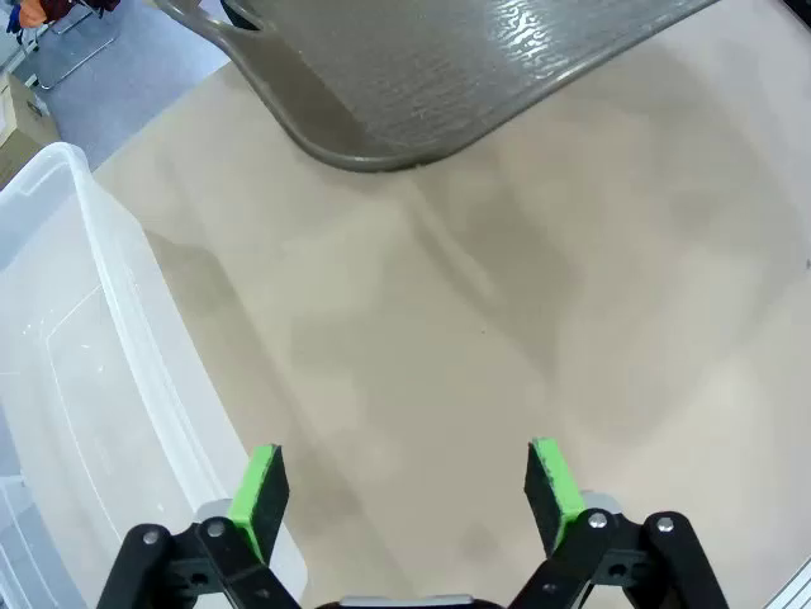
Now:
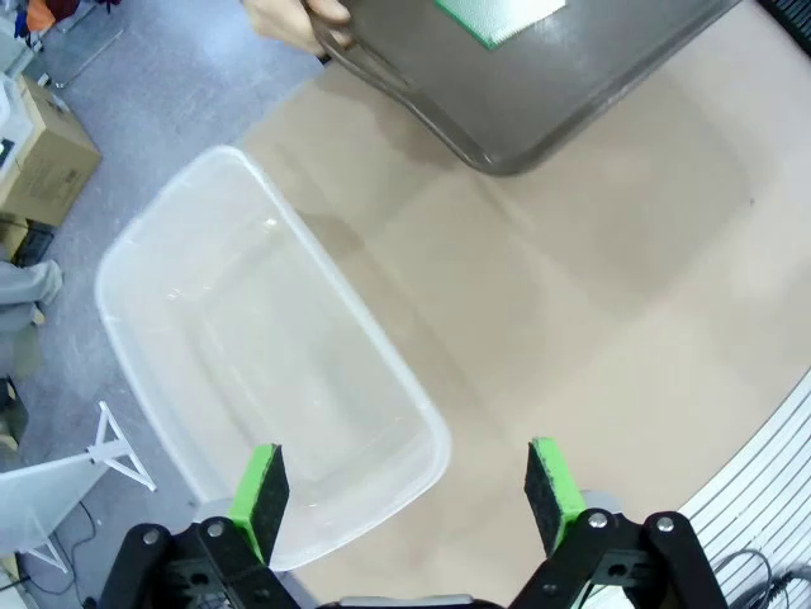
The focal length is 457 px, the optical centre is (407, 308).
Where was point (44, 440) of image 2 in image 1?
out of view
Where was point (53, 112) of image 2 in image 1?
[30, 113]
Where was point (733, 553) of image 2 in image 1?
out of view
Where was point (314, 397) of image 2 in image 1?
[163, 499]
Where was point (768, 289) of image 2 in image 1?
out of view
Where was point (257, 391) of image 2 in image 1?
[101, 475]
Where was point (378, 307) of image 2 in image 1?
[248, 390]
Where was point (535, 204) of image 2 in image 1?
[495, 256]
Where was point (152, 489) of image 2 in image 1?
hidden
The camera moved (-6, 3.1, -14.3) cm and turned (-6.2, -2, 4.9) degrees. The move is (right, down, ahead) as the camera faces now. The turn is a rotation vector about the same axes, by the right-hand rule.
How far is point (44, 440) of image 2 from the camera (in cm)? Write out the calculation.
Match in image 1: out of view, so can't triangulate
Estimated depth ≈ 152.1 cm
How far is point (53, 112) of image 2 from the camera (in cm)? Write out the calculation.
Match in image 1: (30, 113)
Lens distortion: too large to triangulate
Estimated depth ≈ 138.0 cm
